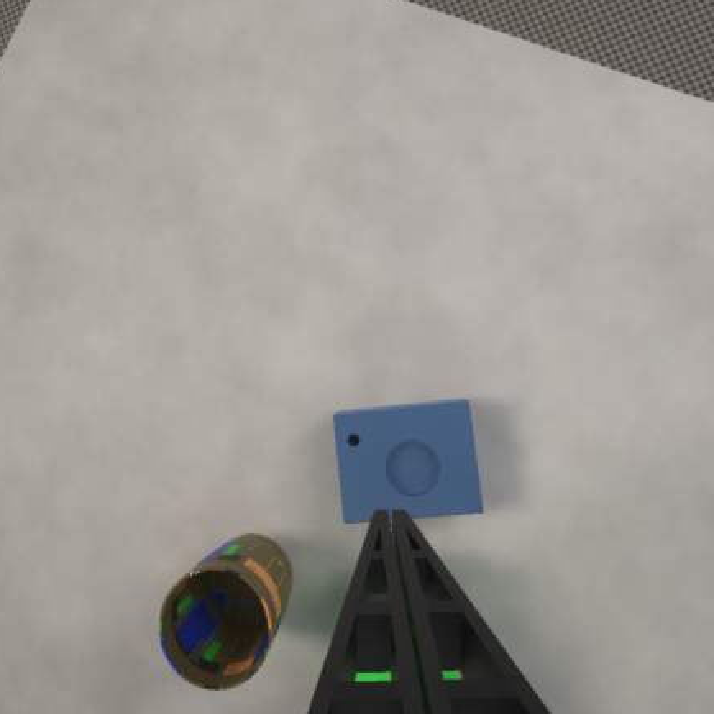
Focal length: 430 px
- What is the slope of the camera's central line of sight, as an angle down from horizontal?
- 84°.
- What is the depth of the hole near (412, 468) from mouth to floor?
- 0.003 m.
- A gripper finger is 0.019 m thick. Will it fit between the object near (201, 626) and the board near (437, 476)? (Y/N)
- Y.
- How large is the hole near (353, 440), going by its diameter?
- 0.006 m.
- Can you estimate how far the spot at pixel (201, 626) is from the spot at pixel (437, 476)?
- 0.132 m.
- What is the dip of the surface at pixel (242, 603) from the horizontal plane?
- 0°.
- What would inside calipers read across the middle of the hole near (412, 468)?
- 0.026 m.
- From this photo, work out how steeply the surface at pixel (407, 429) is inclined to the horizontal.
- 0°.
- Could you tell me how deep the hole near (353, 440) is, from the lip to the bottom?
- 0.010 m.
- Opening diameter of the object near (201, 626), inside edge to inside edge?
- 0.046 m.
